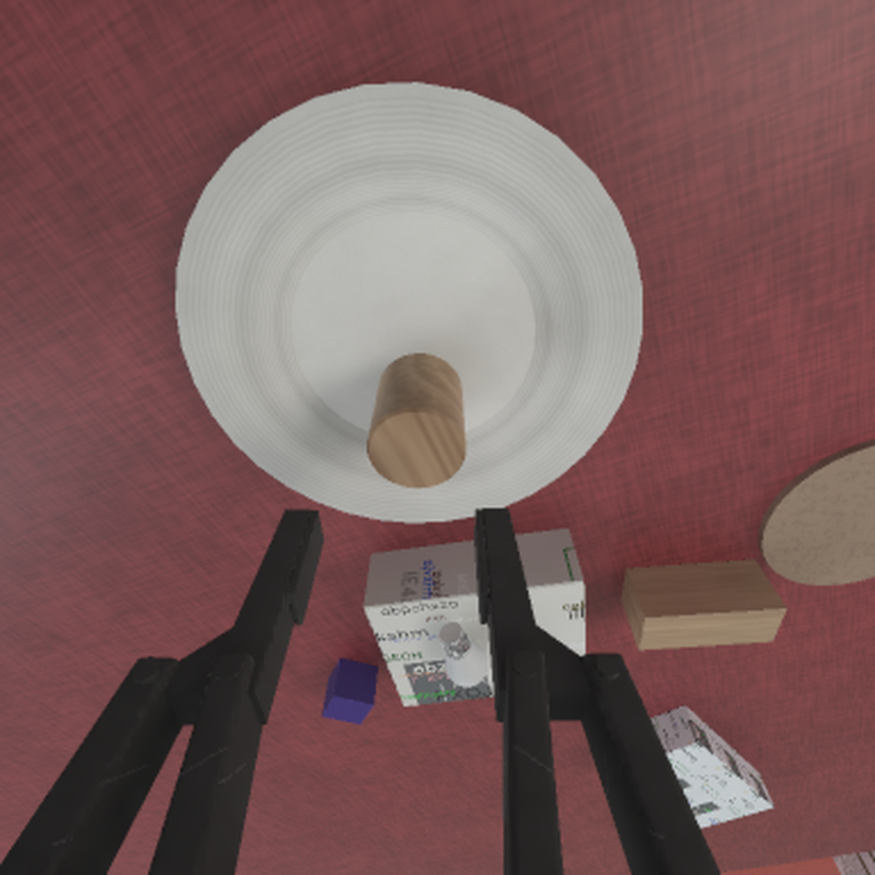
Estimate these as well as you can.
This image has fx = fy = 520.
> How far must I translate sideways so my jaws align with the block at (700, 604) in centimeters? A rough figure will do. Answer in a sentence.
Relative to the jaws, the side-to-side position of the block at (700, 604) is 14 cm to the right.
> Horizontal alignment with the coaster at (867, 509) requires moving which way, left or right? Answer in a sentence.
To line up with the coaster at (867, 509), the gripper must shift right.
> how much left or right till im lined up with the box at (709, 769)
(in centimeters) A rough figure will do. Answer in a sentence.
In the left-right direction, the box at (709, 769) is displaced from the claw by 19 cm to the right.
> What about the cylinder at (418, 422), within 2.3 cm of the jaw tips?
No.
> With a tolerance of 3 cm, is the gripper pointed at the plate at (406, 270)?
No.
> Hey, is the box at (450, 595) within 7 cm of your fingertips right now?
No.
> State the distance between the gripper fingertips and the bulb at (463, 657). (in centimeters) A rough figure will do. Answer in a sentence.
Measured at the fingertips, my distance to the bulb at (463, 657) is 13 cm.
